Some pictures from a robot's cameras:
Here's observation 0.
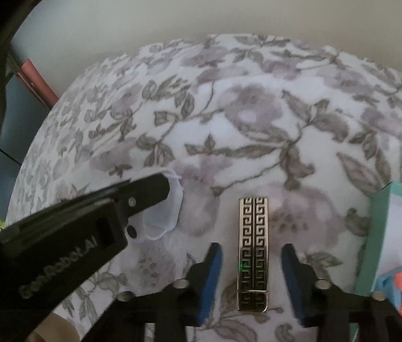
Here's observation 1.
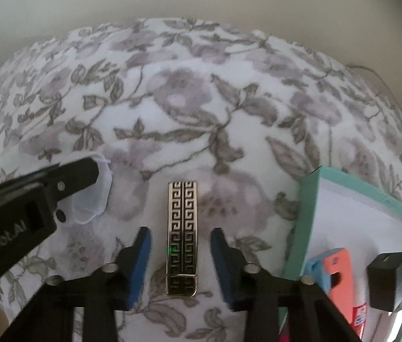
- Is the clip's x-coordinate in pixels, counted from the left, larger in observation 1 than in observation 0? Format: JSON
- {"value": "no"}
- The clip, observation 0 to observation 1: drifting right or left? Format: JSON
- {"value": "left"}
